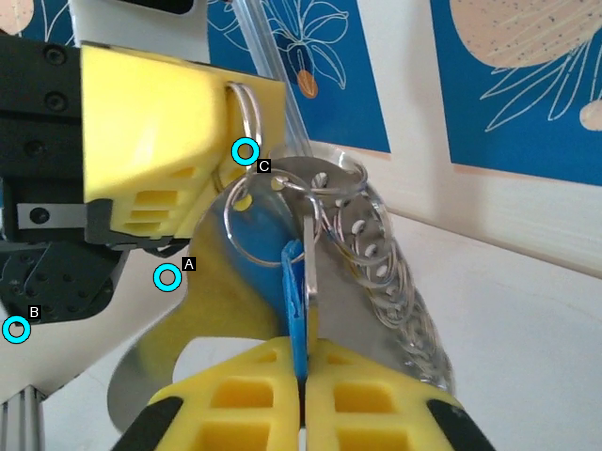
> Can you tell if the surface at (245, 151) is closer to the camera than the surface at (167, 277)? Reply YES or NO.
YES
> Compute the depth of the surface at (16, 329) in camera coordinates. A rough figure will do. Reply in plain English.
About 646 mm from the camera.
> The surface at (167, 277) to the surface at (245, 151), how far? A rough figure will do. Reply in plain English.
approx 776 mm
